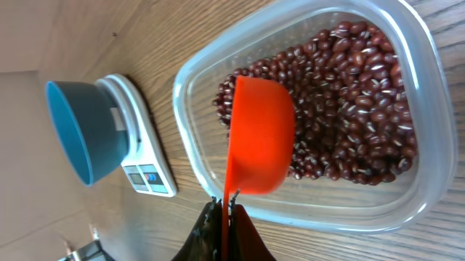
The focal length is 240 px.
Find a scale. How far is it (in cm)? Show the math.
Position in the image: (144, 165)
Opposite edges: (111, 75), (155, 194)
Size in pixels = √((155 − 111)² + (194 − 75)²) = 127 px
Physical size ≈ 21.5 cm
Depth = focal length × physical size / size in pixels = 240 × 21.5 / 127 = 40.6 cm
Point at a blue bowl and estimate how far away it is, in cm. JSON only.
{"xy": [94, 142], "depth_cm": 31.0}
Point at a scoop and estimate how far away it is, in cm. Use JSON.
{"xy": [262, 116], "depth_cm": 10.4}
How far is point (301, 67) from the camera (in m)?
0.15
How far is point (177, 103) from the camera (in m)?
0.18
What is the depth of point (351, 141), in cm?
13.9
